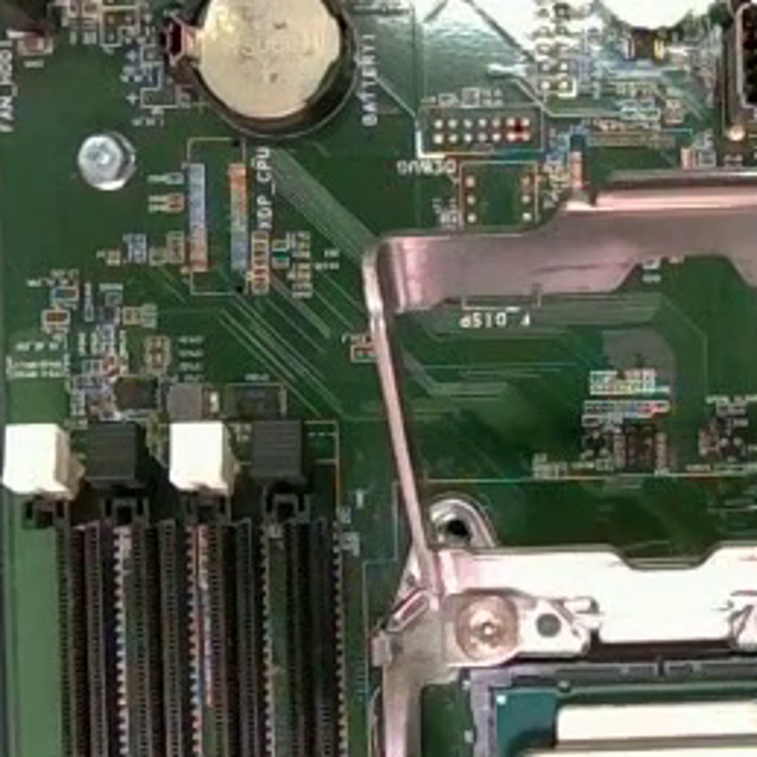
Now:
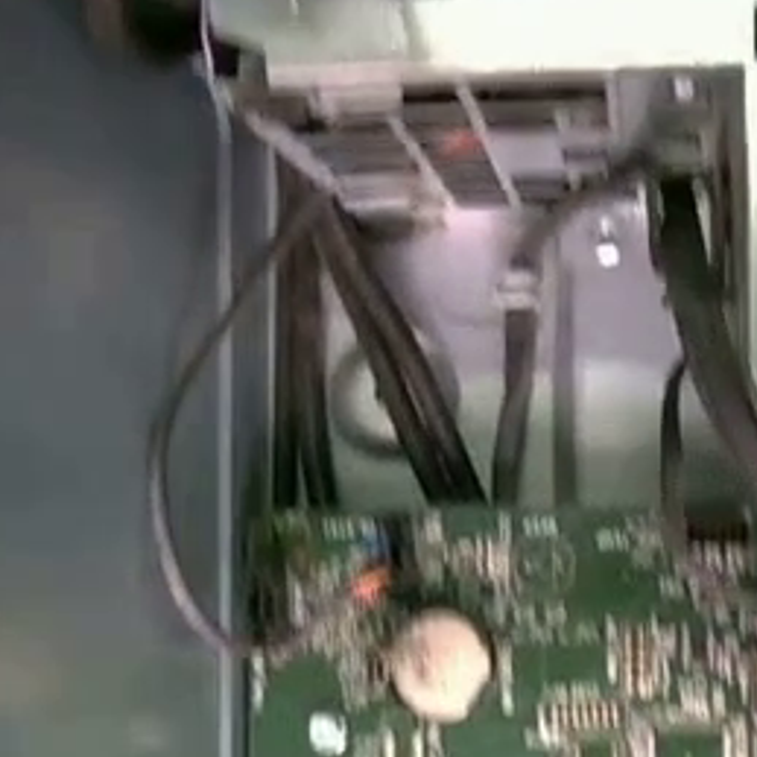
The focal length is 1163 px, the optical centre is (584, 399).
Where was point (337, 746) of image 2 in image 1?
[120, 179]
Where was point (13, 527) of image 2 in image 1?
out of view
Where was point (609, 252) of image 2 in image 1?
out of view
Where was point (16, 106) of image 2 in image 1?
out of view
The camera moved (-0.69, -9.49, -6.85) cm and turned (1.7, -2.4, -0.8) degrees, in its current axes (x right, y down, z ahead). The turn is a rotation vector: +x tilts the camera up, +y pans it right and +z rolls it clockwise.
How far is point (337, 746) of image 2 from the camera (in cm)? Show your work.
Match in image 1: (120, 179)
Lens distortion: small
With the camera's turn undone = (120, 179) rotated by (-1.7, 2.4, 0.8) degrees = (181, 212)
Parallax in y = 212 − 746 = -534 px
Pixels from centre = 212 − 399 = -187 px
Depth = (focal length × move down − pixels from centre × move ahead) ÷ parallax = (1163 × (-9.49) − (-187) × (-6.85)) ÷ (-534) = (-11036.87 − 1280.95) ÷ (-534) = -12317.82 ÷ (-534) = 23.1 cm
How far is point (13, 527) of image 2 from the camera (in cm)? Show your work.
Match in image 1: out of view, so can't triangulate
Depth ≈ 14.4 cm
